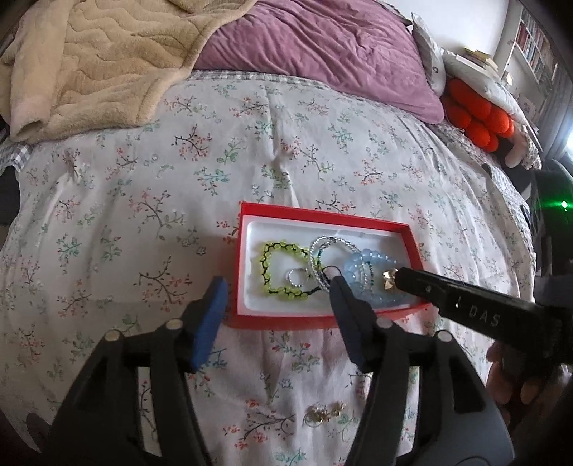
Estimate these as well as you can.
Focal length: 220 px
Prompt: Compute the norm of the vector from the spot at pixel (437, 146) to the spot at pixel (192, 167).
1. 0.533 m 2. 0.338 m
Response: 1

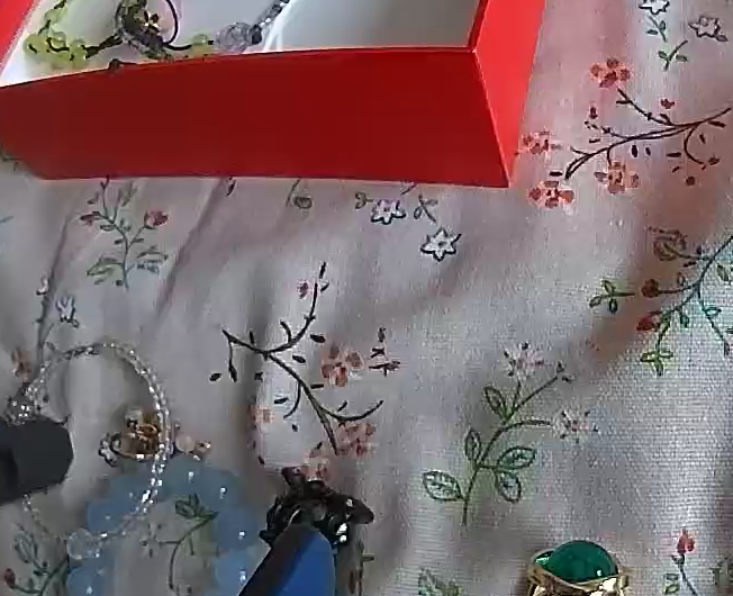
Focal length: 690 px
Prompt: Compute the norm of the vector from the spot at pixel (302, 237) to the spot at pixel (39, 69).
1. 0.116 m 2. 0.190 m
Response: 1

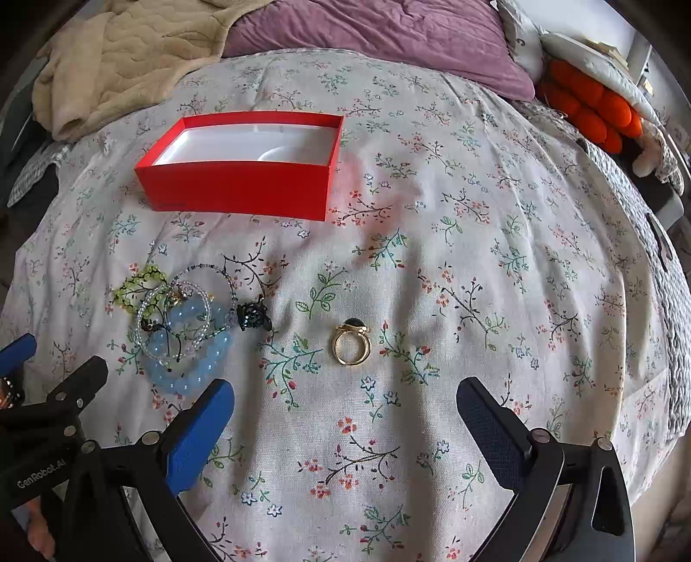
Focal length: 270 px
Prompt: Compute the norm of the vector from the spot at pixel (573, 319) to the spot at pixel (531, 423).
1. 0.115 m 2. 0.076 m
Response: 1

